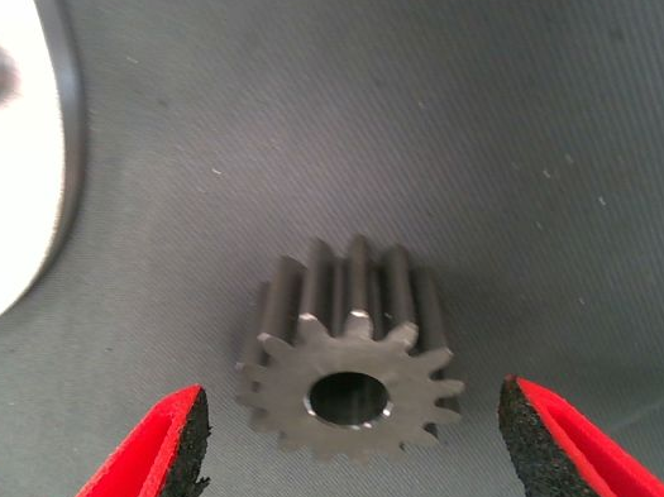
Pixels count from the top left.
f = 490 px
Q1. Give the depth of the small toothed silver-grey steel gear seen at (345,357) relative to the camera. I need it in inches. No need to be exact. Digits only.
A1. 3

